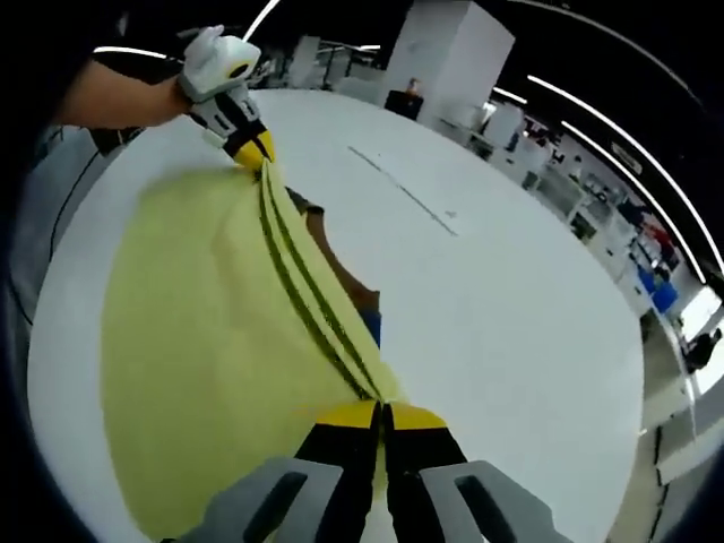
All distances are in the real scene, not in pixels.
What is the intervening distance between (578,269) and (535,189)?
176.2 centimetres

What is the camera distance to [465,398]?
0.139 metres

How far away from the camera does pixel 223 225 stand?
17.2 centimetres

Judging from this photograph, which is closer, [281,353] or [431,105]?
[281,353]

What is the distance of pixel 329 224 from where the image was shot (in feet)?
0.721

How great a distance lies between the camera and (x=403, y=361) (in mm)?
148

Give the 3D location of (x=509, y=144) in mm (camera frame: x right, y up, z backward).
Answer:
(1297, 1370, -1704)

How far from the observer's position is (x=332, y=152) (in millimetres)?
357

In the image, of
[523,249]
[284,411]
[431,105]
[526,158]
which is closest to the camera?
[284,411]

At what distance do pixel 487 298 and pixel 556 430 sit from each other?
0.465ft

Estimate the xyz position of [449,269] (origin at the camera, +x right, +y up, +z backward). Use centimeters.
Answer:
(7.4, 1.8, -22.3)

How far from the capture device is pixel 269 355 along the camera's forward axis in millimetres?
118

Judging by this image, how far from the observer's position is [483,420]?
12.9cm

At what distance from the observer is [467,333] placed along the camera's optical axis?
0.176 metres

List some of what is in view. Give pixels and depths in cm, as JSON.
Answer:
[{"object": "yellow garment", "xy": [192, 339], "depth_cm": 10.7}]

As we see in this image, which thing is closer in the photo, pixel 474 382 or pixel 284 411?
pixel 284 411

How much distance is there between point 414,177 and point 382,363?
13.07 inches

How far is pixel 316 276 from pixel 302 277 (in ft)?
0.033
